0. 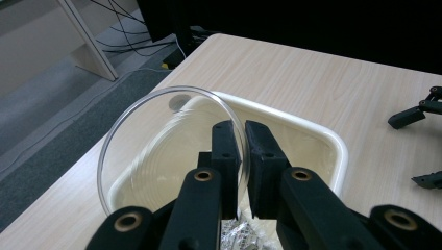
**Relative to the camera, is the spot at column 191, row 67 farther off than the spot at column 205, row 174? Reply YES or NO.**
YES

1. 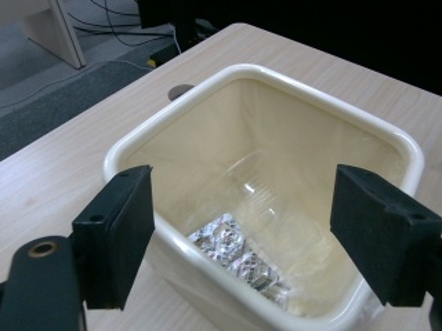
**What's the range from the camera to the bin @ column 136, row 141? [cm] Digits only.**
18.9

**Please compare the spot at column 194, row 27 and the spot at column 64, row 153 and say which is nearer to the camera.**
spot at column 64, row 153

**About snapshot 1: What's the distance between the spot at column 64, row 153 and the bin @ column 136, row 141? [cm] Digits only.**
24.3

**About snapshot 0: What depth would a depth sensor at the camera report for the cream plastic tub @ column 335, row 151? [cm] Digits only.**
18.5

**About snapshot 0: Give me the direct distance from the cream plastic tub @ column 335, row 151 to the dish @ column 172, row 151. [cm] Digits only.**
13.0

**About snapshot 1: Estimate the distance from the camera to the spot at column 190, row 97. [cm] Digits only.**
21.6

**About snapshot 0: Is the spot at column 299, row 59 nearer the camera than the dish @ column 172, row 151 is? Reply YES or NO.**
NO

